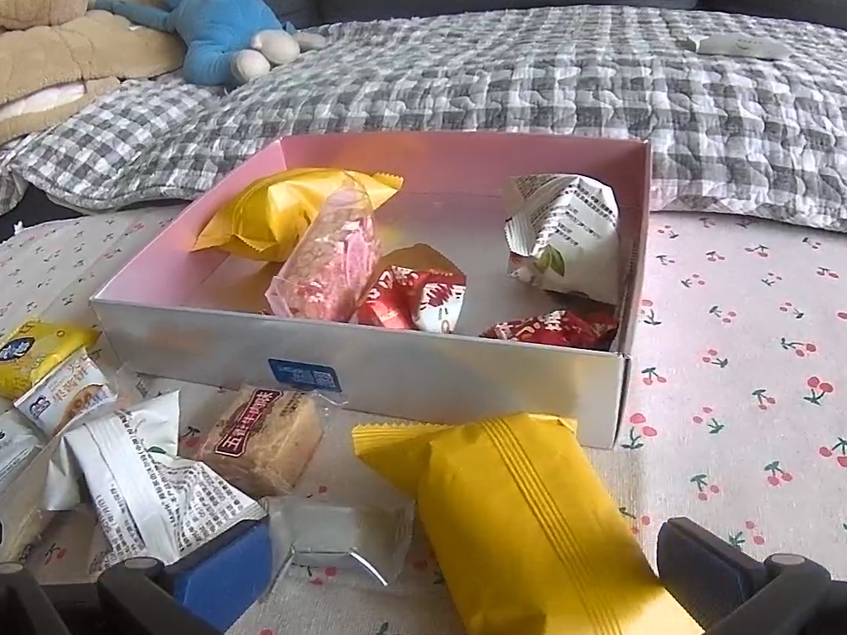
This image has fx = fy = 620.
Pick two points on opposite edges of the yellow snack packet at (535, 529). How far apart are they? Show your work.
Real size ≈ 5.1 cm
Endpoints: (448, 586), (603, 486)
Size in pixels = sqrt((603 - 448)^2 + (586 - 486)^2) = 184 px
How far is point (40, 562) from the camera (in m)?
0.200
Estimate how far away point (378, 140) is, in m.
0.375
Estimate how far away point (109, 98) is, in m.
0.579
